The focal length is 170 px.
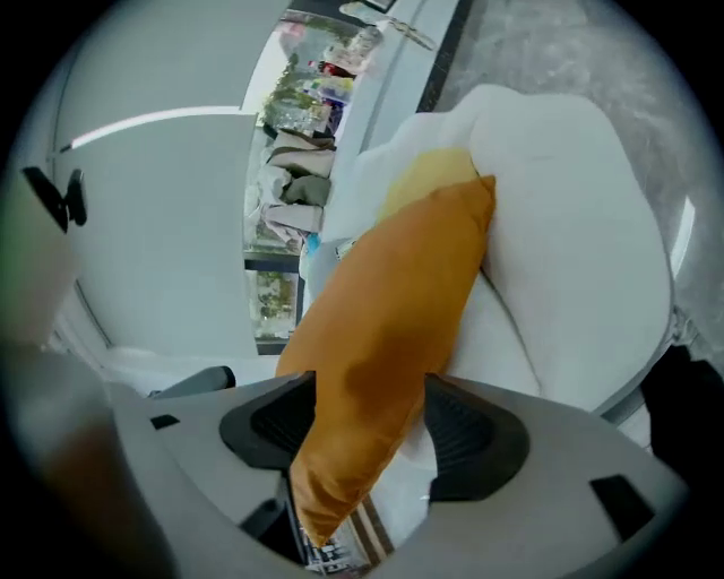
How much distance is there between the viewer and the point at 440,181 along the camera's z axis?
12.03 inches

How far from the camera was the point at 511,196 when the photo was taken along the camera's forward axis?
16.4 centimetres

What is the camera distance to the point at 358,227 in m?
0.61

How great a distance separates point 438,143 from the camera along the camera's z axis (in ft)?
1.04

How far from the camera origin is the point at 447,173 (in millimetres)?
292

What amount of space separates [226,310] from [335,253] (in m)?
0.97

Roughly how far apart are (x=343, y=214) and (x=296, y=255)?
63.1 centimetres

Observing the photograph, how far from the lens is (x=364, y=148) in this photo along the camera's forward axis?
59.3 cm

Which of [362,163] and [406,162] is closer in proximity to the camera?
[406,162]

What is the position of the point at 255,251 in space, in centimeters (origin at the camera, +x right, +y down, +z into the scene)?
(-71.2, -26.0, 97.7)

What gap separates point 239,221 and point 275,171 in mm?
387

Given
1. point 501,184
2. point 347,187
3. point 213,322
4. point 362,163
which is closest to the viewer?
point 501,184

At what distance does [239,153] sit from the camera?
556 mm

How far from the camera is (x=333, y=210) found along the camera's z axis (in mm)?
660

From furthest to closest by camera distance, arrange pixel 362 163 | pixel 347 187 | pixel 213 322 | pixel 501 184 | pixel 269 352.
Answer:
pixel 269 352 > pixel 213 322 > pixel 347 187 > pixel 362 163 > pixel 501 184

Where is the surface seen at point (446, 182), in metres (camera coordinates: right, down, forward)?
(0.165, -0.222, 0.293)

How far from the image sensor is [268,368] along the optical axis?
1317 millimetres

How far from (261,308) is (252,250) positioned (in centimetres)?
59.6

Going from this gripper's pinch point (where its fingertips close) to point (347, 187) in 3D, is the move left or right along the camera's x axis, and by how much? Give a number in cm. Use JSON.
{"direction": "left", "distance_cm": 6.1}

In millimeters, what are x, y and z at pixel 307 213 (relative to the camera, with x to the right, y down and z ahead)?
(-247, -335, 667)

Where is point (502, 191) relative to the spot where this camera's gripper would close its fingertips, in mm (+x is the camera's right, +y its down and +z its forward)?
(196, -191, 69)

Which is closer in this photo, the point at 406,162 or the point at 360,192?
the point at 406,162

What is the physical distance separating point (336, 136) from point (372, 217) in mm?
448

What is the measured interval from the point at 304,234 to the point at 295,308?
2.353 ft

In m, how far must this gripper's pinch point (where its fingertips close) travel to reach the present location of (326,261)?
0.58

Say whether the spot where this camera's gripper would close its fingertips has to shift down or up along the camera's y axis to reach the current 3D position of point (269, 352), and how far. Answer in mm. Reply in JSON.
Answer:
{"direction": "down", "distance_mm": 514}

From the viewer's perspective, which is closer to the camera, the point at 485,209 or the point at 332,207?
the point at 485,209
